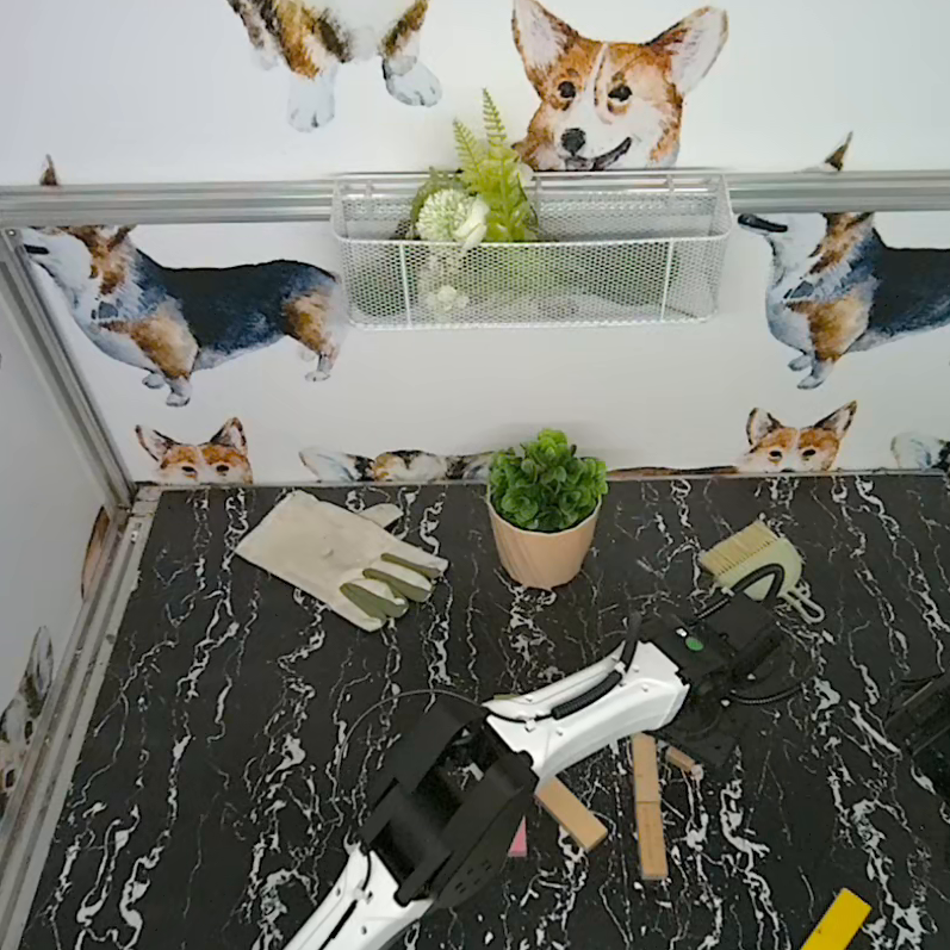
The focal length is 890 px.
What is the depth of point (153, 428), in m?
1.200
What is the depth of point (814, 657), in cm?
105.7
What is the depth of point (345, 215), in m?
0.935
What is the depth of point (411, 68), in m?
0.867
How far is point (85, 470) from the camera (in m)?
1.201
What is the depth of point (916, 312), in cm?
108.9
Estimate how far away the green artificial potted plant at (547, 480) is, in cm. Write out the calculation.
True span ~ 12.0 cm
Edge pixels: (547, 429), (547, 532)
Apparent span = 532 - 429 = 103 px
Depth = focal length * true span / apparent span = 890 * 12.0 / 103 = 103.7 cm
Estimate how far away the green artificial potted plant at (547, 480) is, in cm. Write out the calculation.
True span ~ 14.3 cm
Edge pixels: (486, 480), (608, 480)
Apparent span = 608 - 486 = 122 px
Depth = focal length * true span / apparent span = 890 * 14.3 / 122 = 104.3 cm
